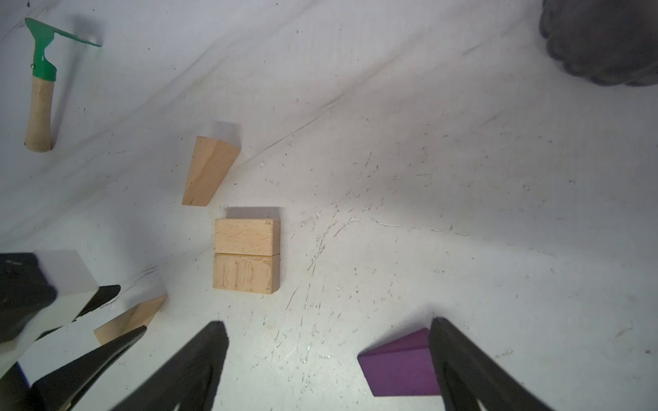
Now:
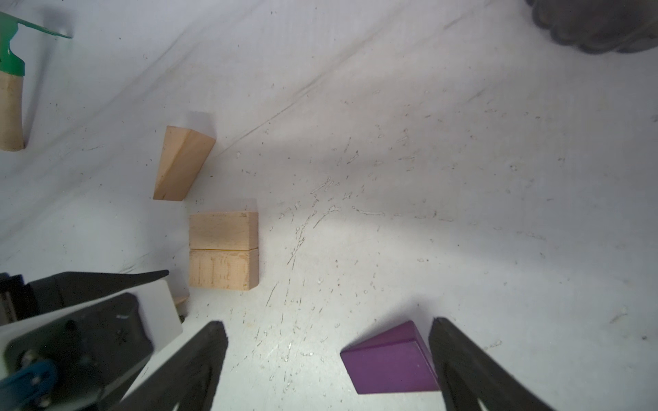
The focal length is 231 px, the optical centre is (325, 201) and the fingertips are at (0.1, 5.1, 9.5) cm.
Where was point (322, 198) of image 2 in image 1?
[343, 208]
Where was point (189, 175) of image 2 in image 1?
[214, 183]
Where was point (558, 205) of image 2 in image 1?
[568, 224]
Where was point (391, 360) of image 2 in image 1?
[408, 365]
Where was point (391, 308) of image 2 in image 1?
[408, 315]
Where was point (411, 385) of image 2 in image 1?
[425, 389]
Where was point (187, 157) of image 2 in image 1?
[215, 166]
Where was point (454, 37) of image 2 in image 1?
[472, 63]
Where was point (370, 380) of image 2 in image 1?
[385, 383]
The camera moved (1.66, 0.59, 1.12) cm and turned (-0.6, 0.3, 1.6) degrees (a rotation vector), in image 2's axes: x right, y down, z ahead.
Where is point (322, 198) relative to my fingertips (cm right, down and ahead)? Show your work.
Same point in image 1: (343, 208)
Lens distortion: small
With the camera's turn undone = (343, 208) rotated by (0.6, -0.3, -1.6) degrees = (342, 205)
Parallax in x = 342 - 322 = 20 px
Pixels from centre = 342 - 325 = 17 px
Depth = (focal length * move right - pixels from centre * move ahead) / parallax = (231 * 1.66 - 17 * 1.12) / 20 = (383.46 - 19.04) / 20 = 364.42 / 20 = 18.2 cm
Right of the camera = (x - centre x) * depth / focal length = (322 - 325) * 18.2 / 231 = -0.2 cm
Down from the camera = (y - centre y) * depth / focal length = (198 - 201) * 18.2 / 231 = -0.2 cm
Offset = (right, down, depth) - fingertips = (-0.2, -0.2, 18.2) - (0.1, 5.1, 9.5) = (-0.3, -5.3, 8.7) cm
If I closed now, would that point be between the fingertips? no
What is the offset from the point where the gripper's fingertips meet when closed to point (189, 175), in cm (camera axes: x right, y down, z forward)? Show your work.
Same point in image 1: (214, 183)
Lens distortion: small
With the camera's turn undone = (214, 183) rotated by (0.6, -0.3, -1.6) degrees = (212, 184)
Parallax in x = 212 - 189 = 23 px
Pixels from centre = 212 - 325 = -113 px
Depth = (focal length * move right - pixels from centre * move ahead) / parallax = (231 * 1.66 - (-113) * 1.12) / 23 = (383.46 - (-126.56)) / 23 = 510.02 / 23 = 22.2 cm
Right of the camera ~ -13.0 cm
Down from the camera ~ -2.3 cm
Offset = (right, down, depth) - fingertips = (-13.0, -2.3, 22.2) - (0.1, 5.1, 9.5) = (-13.1, -7.4, 12.7) cm
If I closed now, would that point be between the fingertips? no
